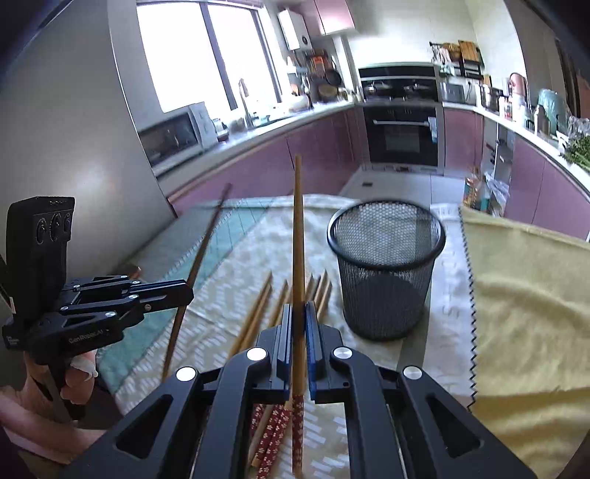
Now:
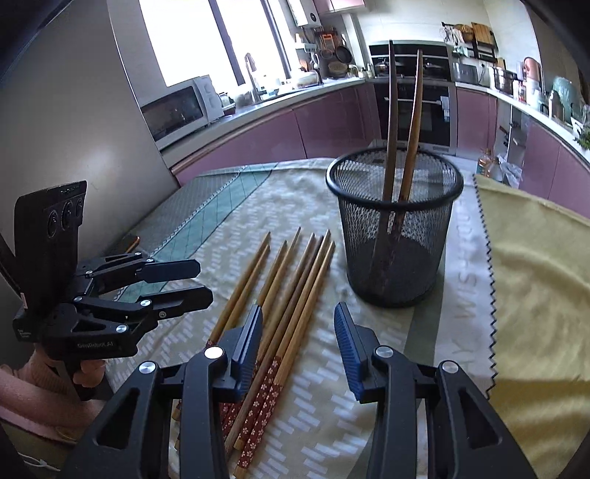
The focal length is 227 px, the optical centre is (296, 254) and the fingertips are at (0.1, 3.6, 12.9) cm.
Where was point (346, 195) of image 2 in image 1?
[345, 257]
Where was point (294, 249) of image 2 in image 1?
[294, 288]
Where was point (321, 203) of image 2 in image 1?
[317, 243]
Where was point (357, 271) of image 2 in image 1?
[352, 309]
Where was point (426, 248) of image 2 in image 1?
[414, 285]
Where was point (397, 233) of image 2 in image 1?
[387, 274]
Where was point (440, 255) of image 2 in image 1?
[426, 291]
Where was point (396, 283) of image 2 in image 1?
[386, 321]
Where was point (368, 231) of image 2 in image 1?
[361, 273]
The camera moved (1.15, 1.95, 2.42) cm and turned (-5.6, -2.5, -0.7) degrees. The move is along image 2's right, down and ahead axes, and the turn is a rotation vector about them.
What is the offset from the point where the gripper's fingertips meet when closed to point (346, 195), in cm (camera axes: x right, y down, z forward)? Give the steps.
Match in image 1: (345, 257)
Lens distortion: small
With the camera's turn undone = (345, 257) rotated by (5.6, 2.5, 0.7) degrees = (356, 235)
Parallax in y = 235 - 195 = 40 px
Pixels from centre = 235 - 254 = -19 px
Depth = (focal length × move down - pixels from centre × move ahead) / parallax = (227 × 1.95 - (-19) × 2.42) / 40 = (442.65 - (-45.98)) / 40 = 488.63 / 40 = 12.2 cm
Right of the camera ≈ 2.8 cm
Down from the camera ≈ -3.3 cm
From the fingertips = (right, down, depth) - fingertips = (2.8, -3.3, 12.2) - (0.1, 3.6, 12.9) = (2.7, -6.9, -0.7) cm
Between the fingers? no
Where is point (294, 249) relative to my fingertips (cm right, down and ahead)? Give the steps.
Match in image 1: (294, 288)
Lens distortion: small
With the camera's turn undone = (294, 288) rotated by (5.6, 2.5, 0.7) degrees = (304, 266)
Parallax in y = 266 - 249 = 17 px
Pixels from centre = 266 - 254 = 12 px
Depth = (focal length × move down - pixels from centre × move ahead) / parallax = (227 × 1.95 - 12 × 2.42) / 17 = (442.65 - 29.04) / 17 = 413.61 / 17 = 24.3 cm
Right of the camera = (x - centre x) × depth / focal length = (294 - 296) × 24.3 / 227 = -0.2 cm
Down from the camera = (y - centre y) × depth / focal length = (249 - 254) × 24.3 / 227 = -0.5 cm
From the fingertips = (right, down, depth) - fingertips = (-0.2, -0.5, 24.3) - (0.1, 3.6, 12.9) = (-0.3, -4.1, 11.4) cm
Between the fingers? no
